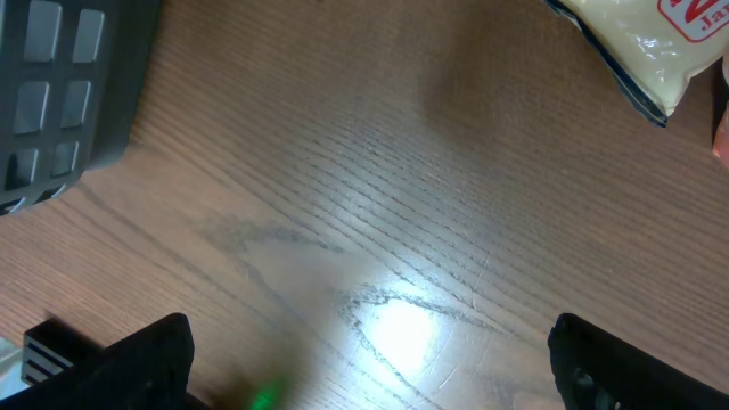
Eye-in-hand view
Robot, how far are your fingertips from the packet in metres?
approx 0.145 metres

